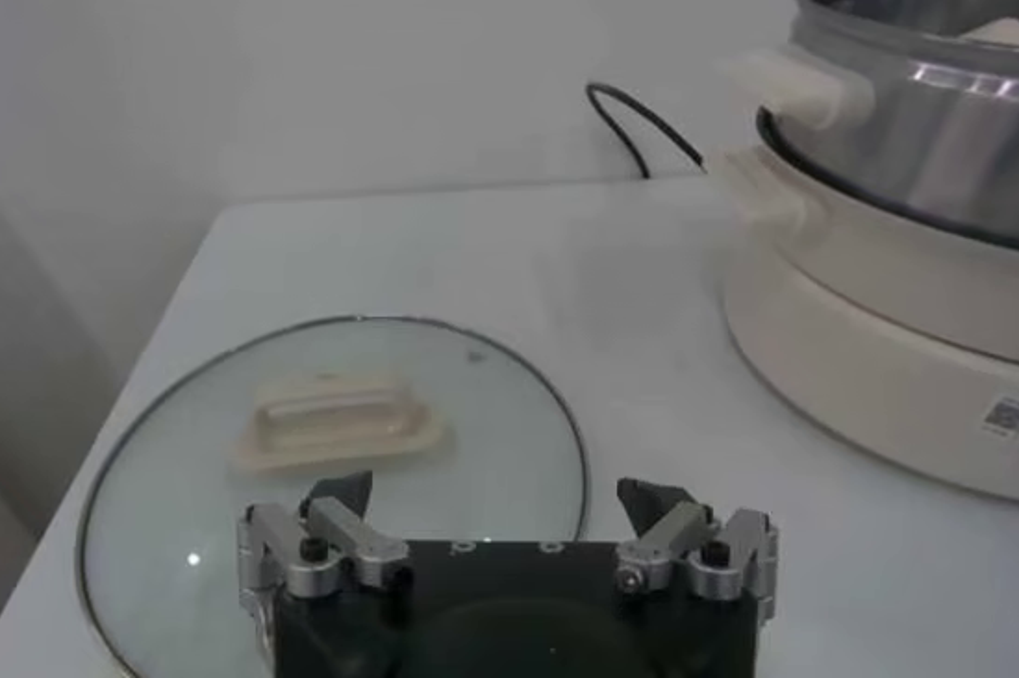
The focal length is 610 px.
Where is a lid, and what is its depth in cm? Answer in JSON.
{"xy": [488, 482], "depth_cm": 34.9}
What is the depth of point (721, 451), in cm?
37.0
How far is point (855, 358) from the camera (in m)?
0.338
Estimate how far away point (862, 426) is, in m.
0.350
